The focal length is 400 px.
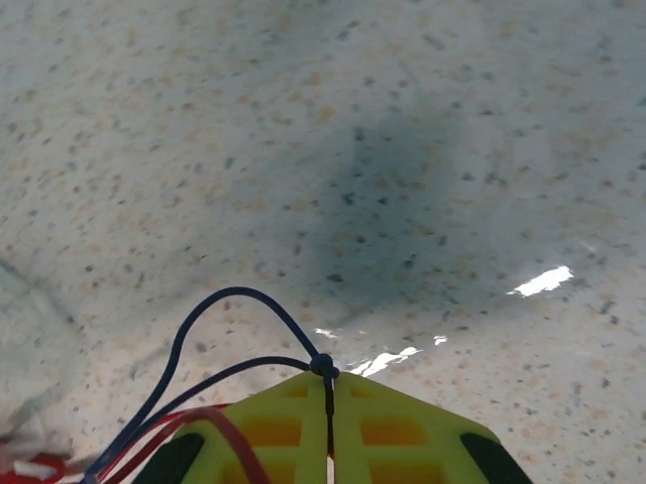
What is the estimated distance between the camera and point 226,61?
4.06 inches

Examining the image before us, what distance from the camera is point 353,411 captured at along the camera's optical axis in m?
0.071

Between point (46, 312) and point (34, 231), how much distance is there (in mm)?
28

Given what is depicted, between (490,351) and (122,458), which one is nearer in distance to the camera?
(490,351)

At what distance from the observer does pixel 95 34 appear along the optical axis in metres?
0.107

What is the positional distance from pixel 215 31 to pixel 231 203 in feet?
0.147

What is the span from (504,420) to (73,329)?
0.462 ft

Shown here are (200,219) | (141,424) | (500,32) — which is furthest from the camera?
(141,424)

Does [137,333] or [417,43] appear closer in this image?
[417,43]

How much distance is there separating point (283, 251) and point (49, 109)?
8.1 cm

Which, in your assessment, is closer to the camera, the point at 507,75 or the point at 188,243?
the point at 507,75

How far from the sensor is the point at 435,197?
0.102 metres

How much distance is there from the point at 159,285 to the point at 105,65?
6.5cm

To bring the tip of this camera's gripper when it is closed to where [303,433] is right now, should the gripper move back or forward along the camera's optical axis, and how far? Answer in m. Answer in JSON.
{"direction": "back", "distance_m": 0.028}

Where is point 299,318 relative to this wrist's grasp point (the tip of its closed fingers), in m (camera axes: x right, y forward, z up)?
(-0.009, 0.024, 0.013)

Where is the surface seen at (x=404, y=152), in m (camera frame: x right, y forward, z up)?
(0.020, 0.101, 0.024)

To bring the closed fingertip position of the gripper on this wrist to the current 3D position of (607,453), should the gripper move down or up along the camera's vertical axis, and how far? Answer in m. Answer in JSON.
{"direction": "down", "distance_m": 0.024}

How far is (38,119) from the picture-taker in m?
0.116

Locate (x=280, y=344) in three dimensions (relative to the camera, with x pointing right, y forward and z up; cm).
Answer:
(-1.4, 12.1, -3.0)

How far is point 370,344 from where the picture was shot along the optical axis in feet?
0.379

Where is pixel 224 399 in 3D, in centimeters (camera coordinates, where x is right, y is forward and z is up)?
(-3.3, 12.9, -5.1)

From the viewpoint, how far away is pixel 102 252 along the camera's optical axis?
12.4 cm

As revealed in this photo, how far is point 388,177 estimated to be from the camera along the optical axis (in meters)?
0.103

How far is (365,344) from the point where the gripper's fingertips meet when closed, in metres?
0.026

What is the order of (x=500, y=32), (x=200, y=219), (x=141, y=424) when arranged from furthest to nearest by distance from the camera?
(x=141, y=424) → (x=200, y=219) → (x=500, y=32)

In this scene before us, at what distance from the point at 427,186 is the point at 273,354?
68mm

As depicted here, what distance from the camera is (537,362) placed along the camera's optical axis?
10.8cm
